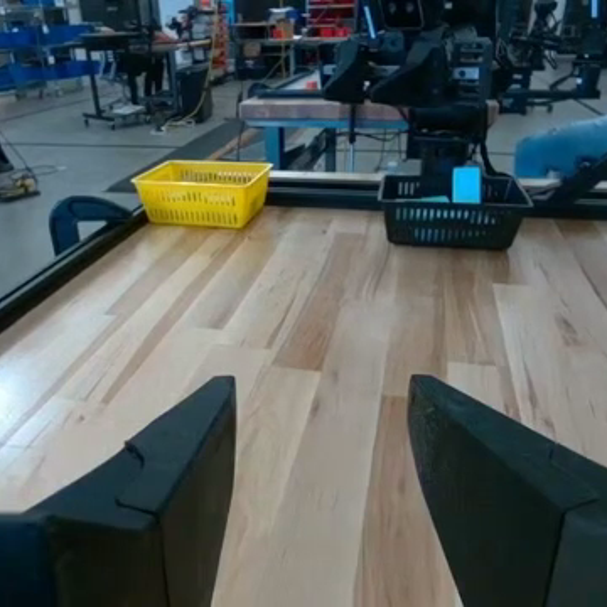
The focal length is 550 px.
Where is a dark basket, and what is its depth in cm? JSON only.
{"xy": [424, 225], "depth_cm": 57.8}
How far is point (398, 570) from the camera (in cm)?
24.9
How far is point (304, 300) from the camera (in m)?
0.486
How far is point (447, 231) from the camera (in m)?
0.576
